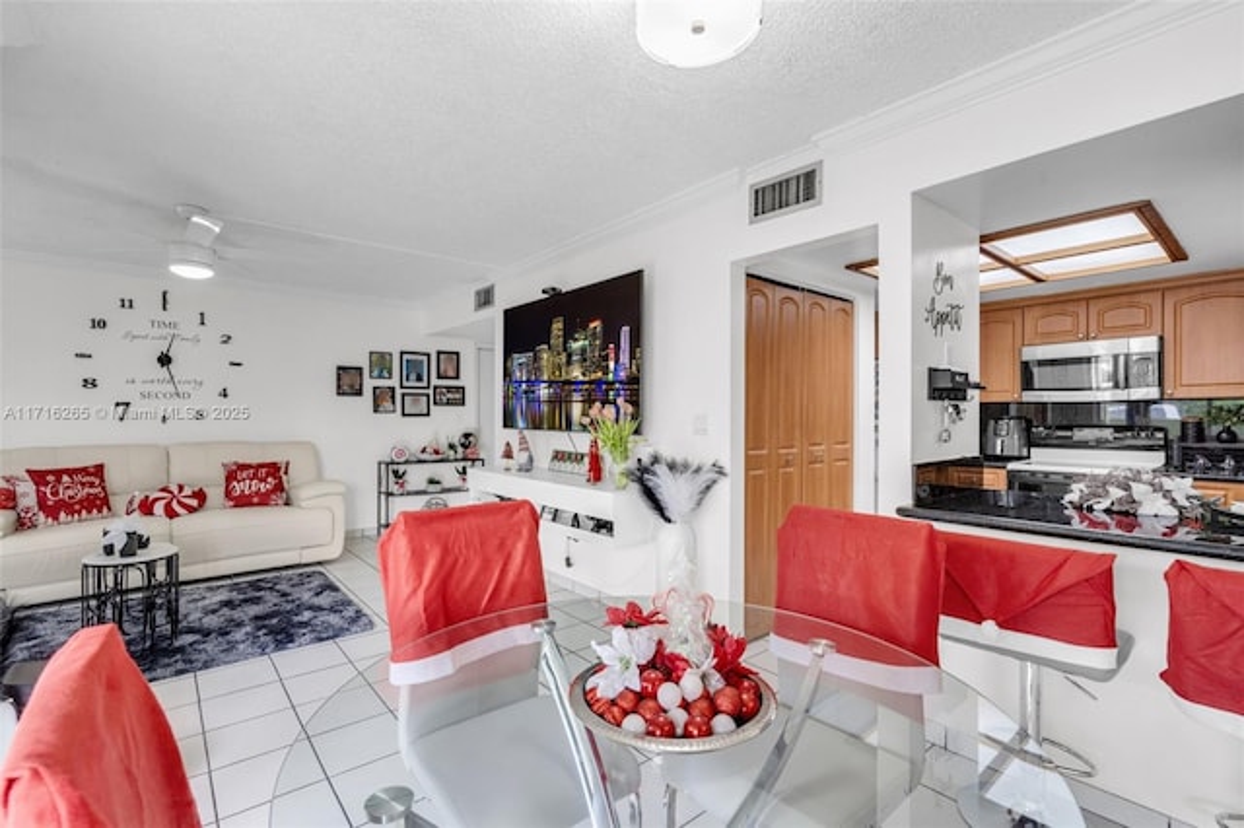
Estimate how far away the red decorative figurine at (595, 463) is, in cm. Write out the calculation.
Endpoints: (594, 437), (594, 484)
Actual size ~ 31.4 cm
Size in the image = 484 - 437 = 47 px
Focal length ~ 570 px
Depth = focal length * actual size / size in the image = 570 * 31.4 / 47 = 380.8 cm
